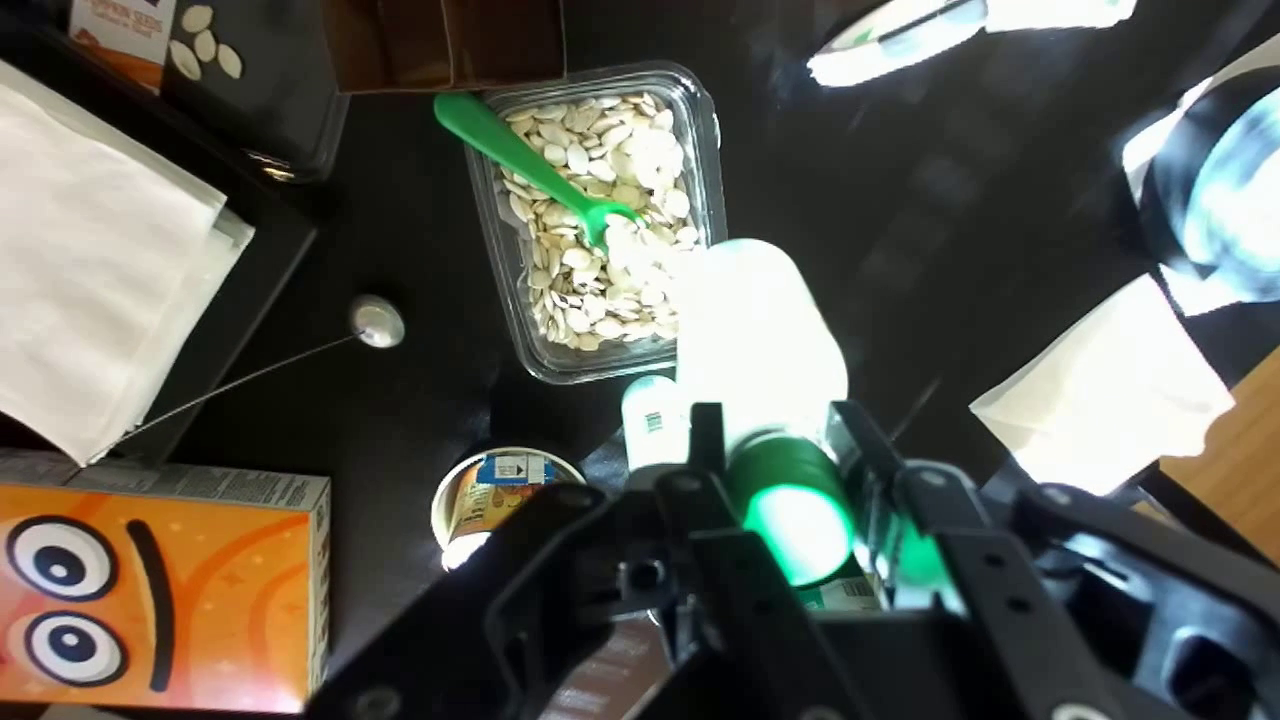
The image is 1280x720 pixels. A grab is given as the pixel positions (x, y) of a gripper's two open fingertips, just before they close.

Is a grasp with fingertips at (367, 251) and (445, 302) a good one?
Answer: No

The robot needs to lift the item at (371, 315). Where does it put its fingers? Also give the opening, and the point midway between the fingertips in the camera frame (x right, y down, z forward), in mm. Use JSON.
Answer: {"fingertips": [[342, 290], [420, 338]], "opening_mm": 60, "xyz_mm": [-183, -35, 509]}

